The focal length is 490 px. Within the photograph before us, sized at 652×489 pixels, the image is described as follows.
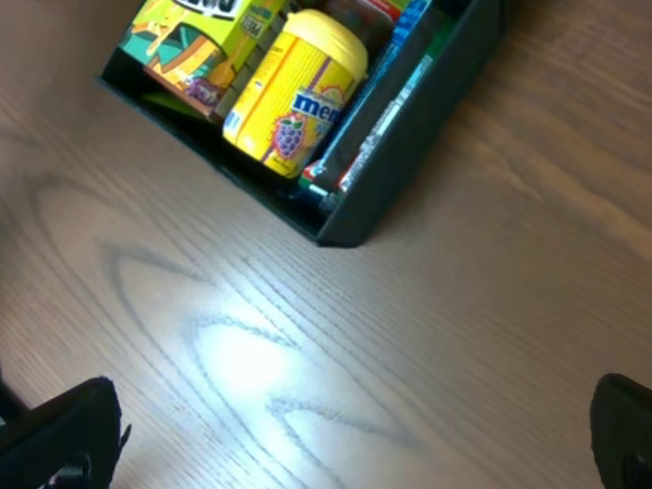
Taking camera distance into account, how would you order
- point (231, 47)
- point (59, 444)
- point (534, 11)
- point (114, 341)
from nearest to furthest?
1. point (59, 444)
2. point (231, 47)
3. point (534, 11)
4. point (114, 341)

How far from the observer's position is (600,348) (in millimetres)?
292

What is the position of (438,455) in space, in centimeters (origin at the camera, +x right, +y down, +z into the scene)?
(7.6, 14.1, 32.3)

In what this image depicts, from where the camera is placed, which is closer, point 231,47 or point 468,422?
point 231,47

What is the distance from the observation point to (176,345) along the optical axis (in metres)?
0.39

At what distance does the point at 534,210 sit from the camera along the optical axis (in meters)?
0.31

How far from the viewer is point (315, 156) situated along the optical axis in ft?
1.00

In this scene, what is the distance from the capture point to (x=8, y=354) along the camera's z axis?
0.45 meters

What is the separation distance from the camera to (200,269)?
1.277 ft

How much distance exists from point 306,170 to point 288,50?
2.75 inches

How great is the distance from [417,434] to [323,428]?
2.68 inches

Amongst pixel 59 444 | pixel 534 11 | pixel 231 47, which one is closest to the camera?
pixel 59 444

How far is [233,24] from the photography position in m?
0.28

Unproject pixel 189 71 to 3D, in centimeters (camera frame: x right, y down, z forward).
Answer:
(-8.1, -10.3, 29.2)

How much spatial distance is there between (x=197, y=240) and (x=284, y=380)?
129 millimetres

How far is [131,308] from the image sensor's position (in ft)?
1.34

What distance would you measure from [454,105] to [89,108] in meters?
0.32

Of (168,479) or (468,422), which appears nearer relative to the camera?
(468,422)

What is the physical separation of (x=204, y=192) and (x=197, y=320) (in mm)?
101

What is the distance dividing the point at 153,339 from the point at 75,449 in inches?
13.05

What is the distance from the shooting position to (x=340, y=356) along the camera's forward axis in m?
0.35

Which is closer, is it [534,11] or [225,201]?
[534,11]

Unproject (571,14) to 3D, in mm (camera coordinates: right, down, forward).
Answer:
(160, -149, 303)
